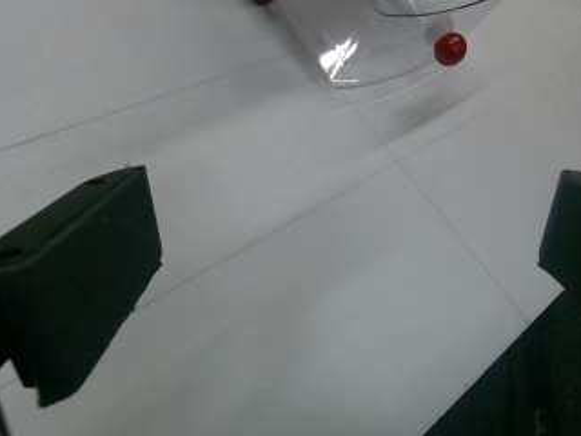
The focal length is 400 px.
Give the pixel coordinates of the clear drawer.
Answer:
(384, 40)

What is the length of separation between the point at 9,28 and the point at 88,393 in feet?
0.600

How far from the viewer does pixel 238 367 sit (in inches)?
6.14

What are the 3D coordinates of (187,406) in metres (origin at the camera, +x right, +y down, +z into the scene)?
(-0.037, 0.069, 0.147)

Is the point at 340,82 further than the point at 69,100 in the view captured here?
Yes

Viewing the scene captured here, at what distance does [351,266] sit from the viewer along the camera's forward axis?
0.602ft

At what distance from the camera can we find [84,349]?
0.069 meters

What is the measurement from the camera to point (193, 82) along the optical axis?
214 mm

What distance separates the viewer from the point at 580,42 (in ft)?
0.980

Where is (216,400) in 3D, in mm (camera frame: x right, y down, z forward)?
(-27, 68, 150)

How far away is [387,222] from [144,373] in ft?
0.413

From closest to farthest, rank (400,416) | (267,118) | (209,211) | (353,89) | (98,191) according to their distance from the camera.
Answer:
1. (98,191)
2. (400,416)
3. (209,211)
4. (267,118)
5. (353,89)

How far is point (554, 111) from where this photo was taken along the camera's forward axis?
25.7 cm

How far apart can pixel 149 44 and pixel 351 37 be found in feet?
0.401

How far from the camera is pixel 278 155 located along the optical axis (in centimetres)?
20.3

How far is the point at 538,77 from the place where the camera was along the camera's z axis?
0.884 ft

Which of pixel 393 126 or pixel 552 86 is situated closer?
pixel 393 126

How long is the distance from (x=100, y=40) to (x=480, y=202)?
223 mm
